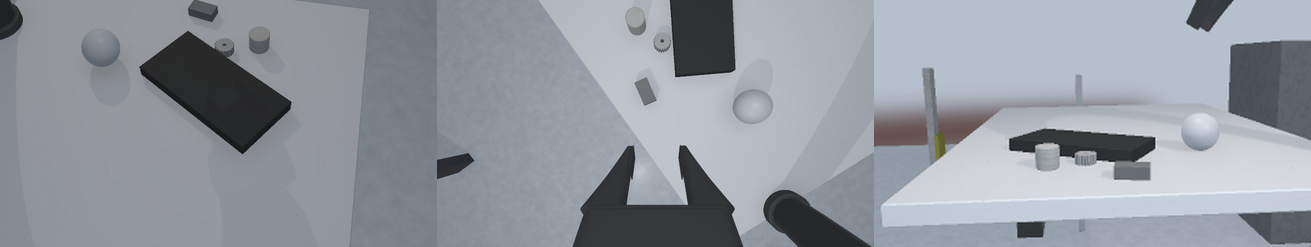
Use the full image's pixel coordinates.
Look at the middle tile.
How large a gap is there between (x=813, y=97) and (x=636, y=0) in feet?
1.384

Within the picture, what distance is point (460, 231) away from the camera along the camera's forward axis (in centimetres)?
134.3

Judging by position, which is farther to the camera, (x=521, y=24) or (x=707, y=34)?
(x=521, y=24)

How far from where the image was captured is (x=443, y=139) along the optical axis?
4.234 feet

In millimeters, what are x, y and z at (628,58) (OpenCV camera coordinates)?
(-58, -139, 344)

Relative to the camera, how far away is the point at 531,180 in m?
1.300

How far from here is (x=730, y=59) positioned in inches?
12.55

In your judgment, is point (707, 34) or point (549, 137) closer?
point (707, 34)

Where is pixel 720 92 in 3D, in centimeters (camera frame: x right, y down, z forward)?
(13.9, -6.6, 34.6)

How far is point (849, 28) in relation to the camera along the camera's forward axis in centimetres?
33.2

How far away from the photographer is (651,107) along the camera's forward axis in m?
0.351

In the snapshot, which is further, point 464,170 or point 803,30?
point 464,170

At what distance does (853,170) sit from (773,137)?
1576 mm

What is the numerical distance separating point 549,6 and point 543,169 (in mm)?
1312

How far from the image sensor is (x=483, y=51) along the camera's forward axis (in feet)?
4.054

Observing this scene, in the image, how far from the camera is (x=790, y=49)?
0.337 meters

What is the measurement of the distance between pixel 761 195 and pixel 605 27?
49.9cm
